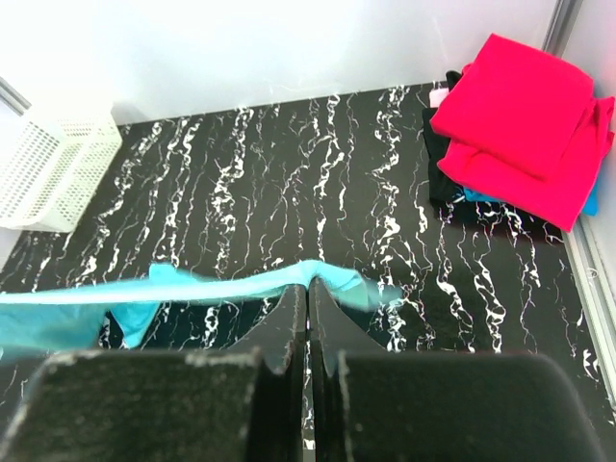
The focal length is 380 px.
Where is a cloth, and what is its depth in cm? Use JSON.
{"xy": [486, 117], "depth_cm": 56.5}
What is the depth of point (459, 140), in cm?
58.6
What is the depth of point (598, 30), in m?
0.56
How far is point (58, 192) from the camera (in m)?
0.77
